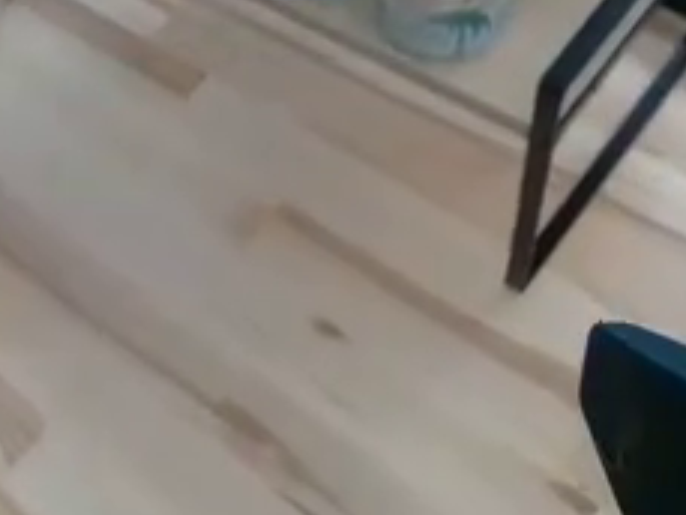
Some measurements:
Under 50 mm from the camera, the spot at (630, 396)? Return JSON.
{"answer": false}
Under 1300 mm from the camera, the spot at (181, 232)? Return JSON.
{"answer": true}
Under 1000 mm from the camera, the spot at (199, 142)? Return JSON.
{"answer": true}
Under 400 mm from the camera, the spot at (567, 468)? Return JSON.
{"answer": false}
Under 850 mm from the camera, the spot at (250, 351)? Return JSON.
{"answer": true}
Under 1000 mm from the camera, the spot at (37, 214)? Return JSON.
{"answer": true}
